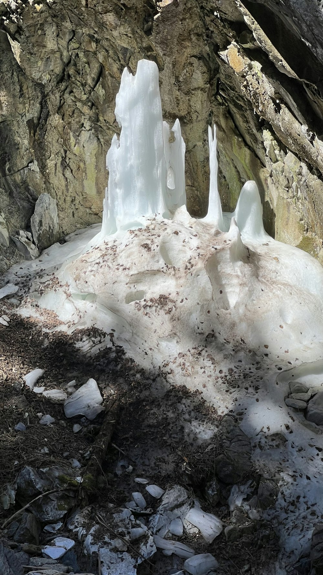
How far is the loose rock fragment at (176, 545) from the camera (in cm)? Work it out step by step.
Edge pixels: (153, 541), (194, 553)
Physical span ~ 28.3 cm
Apparent span = sqrt((194 - 153)**2 + (553 - 541)**2) = 43 px
Focal length ~ 470 px
Depth = focal length * physical span / apparent span = 470 * 28.3 / 43 = 309.3 cm
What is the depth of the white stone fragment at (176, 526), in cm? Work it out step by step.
Edge pixels: (177, 517), (177, 536)
Physical span ~ 13.2 cm
Apparent span = 536 - 517 = 19 px
Depth = focal length * physical span / apparent span = 470 * 13.2 / 19 = 326.5 cm
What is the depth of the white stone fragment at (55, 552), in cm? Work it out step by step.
Edge pixels: (41, 549), (65, 553)
Physical span ~ 14.6 cm
Apparent span = sqrt((65 - 41)**2 + (553 - 549)**2) = 24 px
Depth = focal length * physical span / apparent span = 470 * 14.6 / 24 = 285.9 cm
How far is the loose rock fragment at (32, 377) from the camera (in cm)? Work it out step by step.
Edge pixels: (43, 369), (30, 389)
Physical span ~ 23.1 cm
Apparent span = sqrt((43 - 30)**2 + (389 - 369)**2) = 24 px
Depth = focal length * physical span / apparent span = 470 * 23.1 / 24 = 452.4 cm
